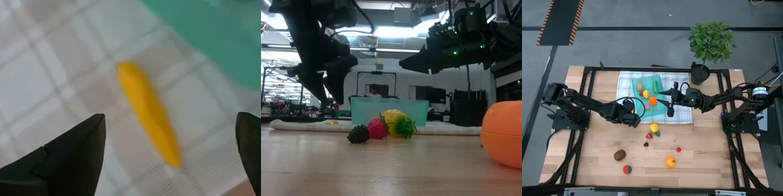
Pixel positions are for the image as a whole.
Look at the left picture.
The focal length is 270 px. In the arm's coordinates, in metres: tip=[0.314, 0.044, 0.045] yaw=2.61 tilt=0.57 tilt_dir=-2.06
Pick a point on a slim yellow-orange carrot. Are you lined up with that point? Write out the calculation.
Slim yellow-orange carrot: pixel (150, 113)
Going straight down, the gripper lands at: (161, 128)
Gap right in the image ≈ -0.006 m
Gap up in the image ≈ 0.008 m
Image right, in the arm's axes = (cos(yaw), sin(yaw)) = (cos(2.61), sin(2.61)) = (-0.862, 0.507)
Image up, in the arm's axes = (-sin(yaw), cos(yaw)) = (-0.507, -0.862)
Move = gap right × image right + gap up × image up = -0.006 × (-0.862, 0.507) + 0.008 × (-0.507, -0.862) = (0.001, -0.010) m
Goal = tip + move = (0.314, 0.044) + (0.001, -0.010) = (0.315, 0.034) m
Length of the move = √(0.001² + (-0.010)²) = 0.010 m
Lined up (within 0.02 m)? 0.010 < 0.02, so yes
